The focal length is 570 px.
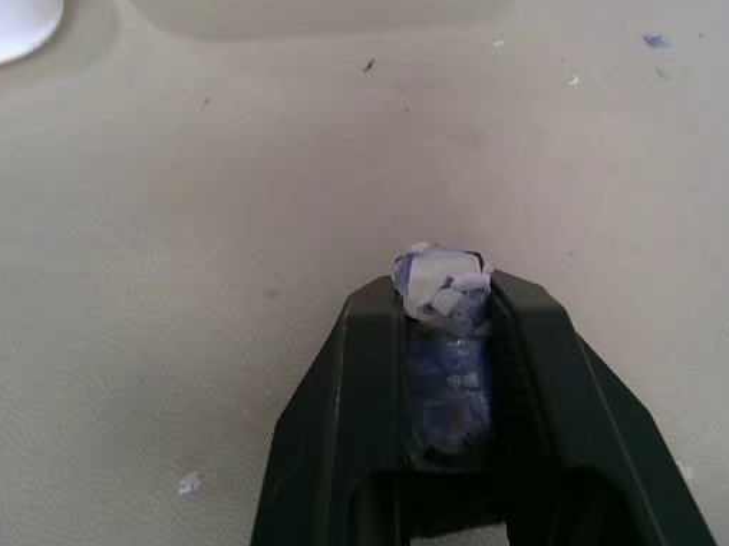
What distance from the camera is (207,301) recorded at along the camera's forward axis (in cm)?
9.9

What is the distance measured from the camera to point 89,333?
0.095m

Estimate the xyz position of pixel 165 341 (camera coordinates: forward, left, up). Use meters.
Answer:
(0.095, 0.033, -0.011)

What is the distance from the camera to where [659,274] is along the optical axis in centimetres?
11.2

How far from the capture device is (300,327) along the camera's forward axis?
9.9cm

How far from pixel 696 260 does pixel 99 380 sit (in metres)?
0.115

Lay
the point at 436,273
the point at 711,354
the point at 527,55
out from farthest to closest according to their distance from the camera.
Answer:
the point at 527,55
the point at 711,354
the point at 436,273

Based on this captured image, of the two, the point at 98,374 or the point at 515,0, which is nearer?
the point at 98,374

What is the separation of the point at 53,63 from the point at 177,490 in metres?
0.093

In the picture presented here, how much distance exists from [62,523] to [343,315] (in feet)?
0.166

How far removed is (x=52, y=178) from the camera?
10.8 cm

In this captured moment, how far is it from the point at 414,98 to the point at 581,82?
4.6 centimetres

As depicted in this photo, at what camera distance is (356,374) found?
0.064 metres

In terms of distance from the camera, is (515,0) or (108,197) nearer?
(108,197)

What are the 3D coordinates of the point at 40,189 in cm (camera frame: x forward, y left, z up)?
(10.6, 6.0, 1.5)

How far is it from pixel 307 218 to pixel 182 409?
0.040m

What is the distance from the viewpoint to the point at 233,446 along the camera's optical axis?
0.292ft

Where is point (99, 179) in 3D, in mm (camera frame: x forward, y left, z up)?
(109, 50, 18)

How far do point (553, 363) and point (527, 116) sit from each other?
0.083 metres

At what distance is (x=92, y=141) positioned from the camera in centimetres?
11.3

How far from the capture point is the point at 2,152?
110 mm

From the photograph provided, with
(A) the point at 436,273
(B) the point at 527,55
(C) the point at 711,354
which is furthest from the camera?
(B) the point at 527,55

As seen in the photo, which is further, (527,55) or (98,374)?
(527,55)
